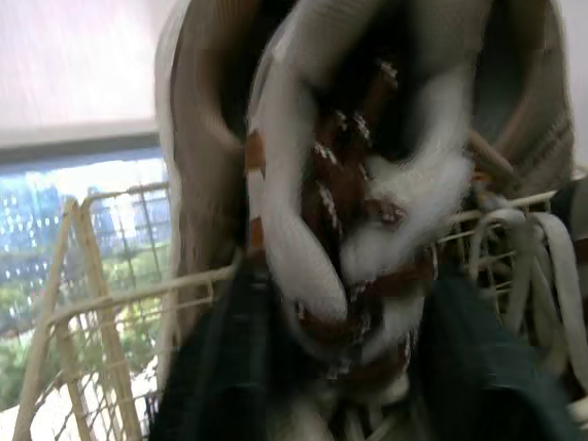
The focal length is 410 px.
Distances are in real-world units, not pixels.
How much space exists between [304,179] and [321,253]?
0.013m

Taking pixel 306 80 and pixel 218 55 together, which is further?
pixel 218 55

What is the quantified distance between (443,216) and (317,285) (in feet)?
0.071

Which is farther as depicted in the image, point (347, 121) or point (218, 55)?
point (218, 55)

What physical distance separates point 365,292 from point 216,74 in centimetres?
7.7

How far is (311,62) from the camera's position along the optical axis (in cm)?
7.0

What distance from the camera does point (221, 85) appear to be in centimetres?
10.9

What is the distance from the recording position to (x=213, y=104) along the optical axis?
107mm

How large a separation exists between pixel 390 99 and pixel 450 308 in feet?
0.118

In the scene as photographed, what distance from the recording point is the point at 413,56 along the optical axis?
7.1cm

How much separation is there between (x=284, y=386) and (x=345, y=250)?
0.030m

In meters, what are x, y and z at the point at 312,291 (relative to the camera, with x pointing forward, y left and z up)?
(0.063, -0.003, -0.011)

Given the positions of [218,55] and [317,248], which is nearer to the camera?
[317,248]

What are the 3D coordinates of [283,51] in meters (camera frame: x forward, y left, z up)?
(0.070, 0.002, 0.029)

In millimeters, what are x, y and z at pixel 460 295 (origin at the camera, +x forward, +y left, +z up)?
(66, -28, -12)

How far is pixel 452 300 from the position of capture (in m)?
0.065

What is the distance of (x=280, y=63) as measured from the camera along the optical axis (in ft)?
0.231

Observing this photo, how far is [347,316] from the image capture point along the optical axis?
0.204 feet

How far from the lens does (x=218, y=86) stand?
0.357 feet

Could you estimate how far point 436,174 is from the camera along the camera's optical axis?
63 mm
